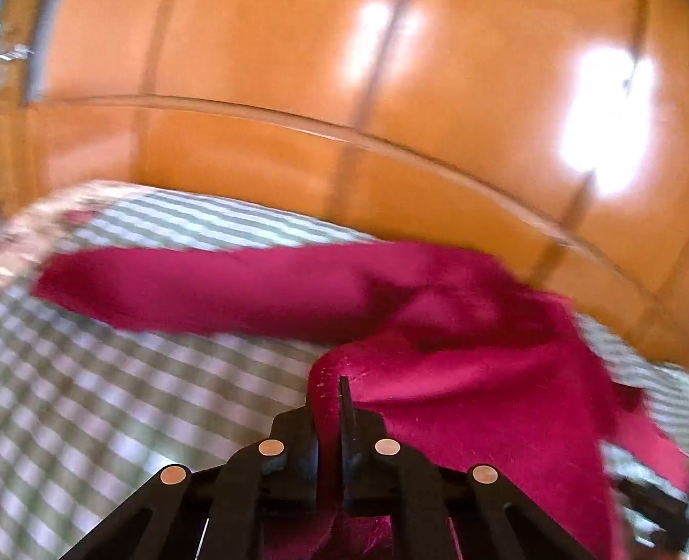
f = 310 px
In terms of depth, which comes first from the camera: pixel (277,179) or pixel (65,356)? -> Closer: pixel (65,356)
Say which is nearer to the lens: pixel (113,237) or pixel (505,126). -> Pixel (113,237) is the nearer one.
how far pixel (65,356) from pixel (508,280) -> The distance is about 528 millimetres.
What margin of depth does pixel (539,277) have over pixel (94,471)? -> 407 millimetres more distance.
